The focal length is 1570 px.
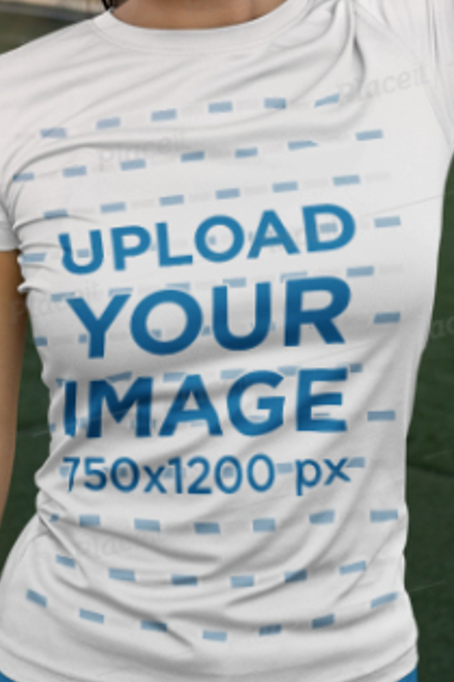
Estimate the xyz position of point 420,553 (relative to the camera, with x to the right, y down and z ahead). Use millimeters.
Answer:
(459, 501, 3760)

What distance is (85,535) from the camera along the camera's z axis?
1.37 m

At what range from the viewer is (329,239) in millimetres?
1333

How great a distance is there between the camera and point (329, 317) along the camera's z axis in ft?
4.36

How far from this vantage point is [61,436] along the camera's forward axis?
1.40 meters

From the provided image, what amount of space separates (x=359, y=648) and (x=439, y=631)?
2.10 meters

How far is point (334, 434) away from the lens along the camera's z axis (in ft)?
4.41

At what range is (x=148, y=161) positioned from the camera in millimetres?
1369

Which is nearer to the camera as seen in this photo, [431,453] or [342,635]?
[342,635]

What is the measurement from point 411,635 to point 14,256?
0.49 m

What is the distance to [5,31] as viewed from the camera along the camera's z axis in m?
11.4

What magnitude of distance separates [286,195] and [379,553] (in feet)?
1.08

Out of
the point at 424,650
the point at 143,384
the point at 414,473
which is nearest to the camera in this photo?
the point at 143,384

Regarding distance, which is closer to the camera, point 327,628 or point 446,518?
point 327,628

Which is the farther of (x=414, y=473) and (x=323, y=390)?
(x=414, y=473)

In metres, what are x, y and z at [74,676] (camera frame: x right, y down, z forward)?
(-0.13, 0.29, 1.37)

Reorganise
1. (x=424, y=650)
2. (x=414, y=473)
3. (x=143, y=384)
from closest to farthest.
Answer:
(x=143, y=384)
(x=424, y=650)
(x=414, y=473)

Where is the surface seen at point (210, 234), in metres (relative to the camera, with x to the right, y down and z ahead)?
(-0.01, -0.09, 1.34)

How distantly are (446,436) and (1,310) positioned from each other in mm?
3093

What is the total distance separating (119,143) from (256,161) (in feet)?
0.40

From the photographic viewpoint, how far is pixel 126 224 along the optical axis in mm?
1354

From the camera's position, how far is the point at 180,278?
1322 mm

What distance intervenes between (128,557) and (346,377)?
240 millimetres
